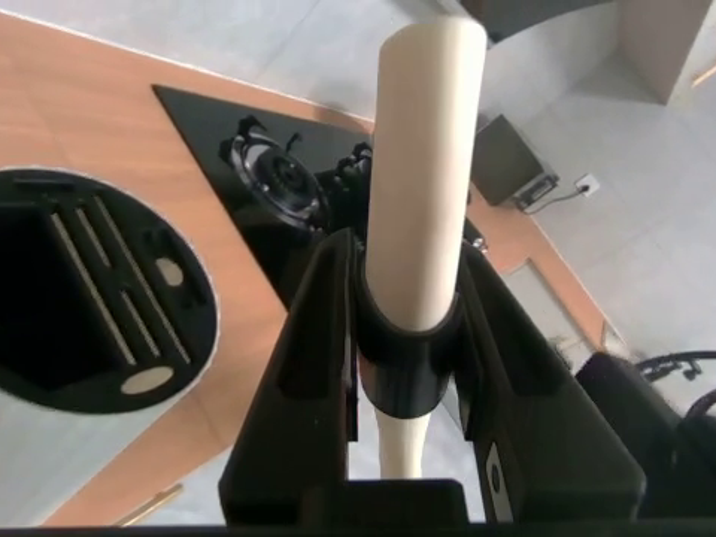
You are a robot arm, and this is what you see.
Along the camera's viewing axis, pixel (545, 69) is 65.3 inches out.
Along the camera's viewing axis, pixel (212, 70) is 34.9 inches out.
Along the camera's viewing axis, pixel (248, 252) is 27.0 inches out.
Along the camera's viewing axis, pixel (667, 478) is 6.4 inches out.
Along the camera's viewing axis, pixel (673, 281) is 70.7 inches out.
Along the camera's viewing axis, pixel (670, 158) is 70.6 inches out.
